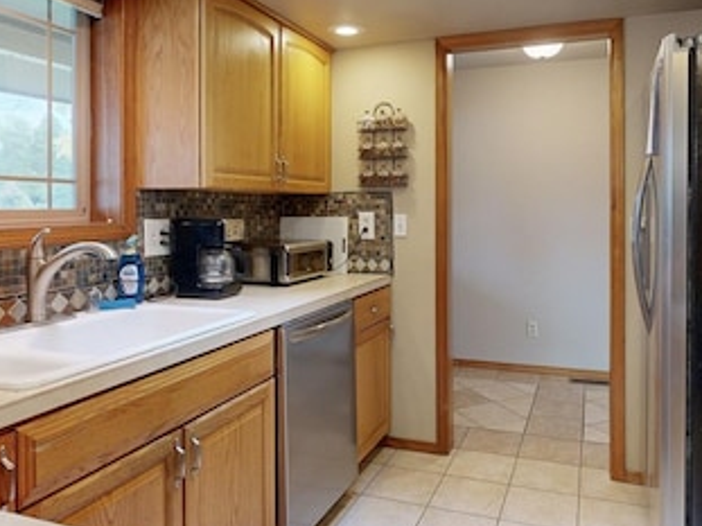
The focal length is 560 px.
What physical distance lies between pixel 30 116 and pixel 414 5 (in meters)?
1.47

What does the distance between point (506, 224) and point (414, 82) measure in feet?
5.11

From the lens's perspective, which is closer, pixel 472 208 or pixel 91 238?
pixel 91 238

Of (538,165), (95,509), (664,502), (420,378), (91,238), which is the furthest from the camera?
(538,165)

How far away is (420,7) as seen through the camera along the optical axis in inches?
87.7

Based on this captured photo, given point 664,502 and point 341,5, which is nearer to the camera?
point 664,502

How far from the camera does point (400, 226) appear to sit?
2.82m

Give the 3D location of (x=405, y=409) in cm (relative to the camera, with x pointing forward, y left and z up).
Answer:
(288, -29, -72)

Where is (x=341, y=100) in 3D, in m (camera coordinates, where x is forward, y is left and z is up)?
(2.89, 0.03, 0.86)

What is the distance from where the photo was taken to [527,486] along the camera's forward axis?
2.51m

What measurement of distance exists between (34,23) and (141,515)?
1576mm

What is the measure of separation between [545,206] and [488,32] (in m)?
1.59

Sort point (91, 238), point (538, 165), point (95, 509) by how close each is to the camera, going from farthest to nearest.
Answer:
point (538, 165) > point (91, 238) > point (95, 509)

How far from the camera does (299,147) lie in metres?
2.64

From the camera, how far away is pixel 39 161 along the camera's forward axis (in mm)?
1981

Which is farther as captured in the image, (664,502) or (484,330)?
(484,330)

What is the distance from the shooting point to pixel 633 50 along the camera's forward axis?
2289 mm

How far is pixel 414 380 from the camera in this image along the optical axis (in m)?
2.86

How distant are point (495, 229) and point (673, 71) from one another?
2502mm

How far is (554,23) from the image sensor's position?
7.89ft

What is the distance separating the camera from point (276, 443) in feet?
6.38

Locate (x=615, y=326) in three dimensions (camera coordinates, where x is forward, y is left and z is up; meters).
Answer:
(2.45, -1.19, -0.27)

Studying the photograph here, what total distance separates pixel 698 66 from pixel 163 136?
176cm
